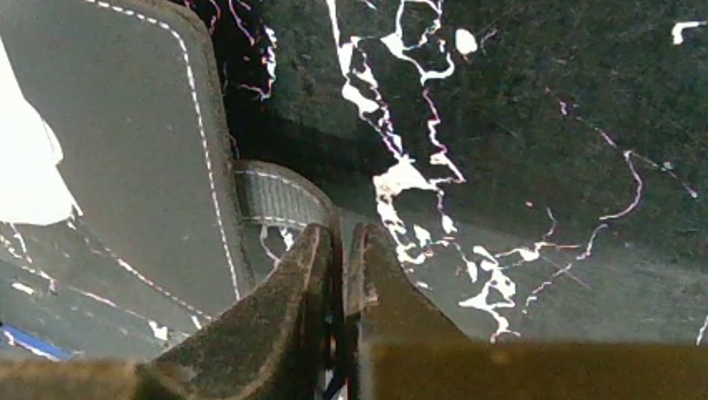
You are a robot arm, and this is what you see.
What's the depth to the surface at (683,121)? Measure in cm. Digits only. 11.4
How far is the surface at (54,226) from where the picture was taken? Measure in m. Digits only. 0.243
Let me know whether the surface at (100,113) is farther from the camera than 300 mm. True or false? false
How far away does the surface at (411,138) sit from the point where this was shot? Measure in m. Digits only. 0.145
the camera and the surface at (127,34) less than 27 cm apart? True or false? true
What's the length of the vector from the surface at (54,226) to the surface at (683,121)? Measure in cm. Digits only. 20.1
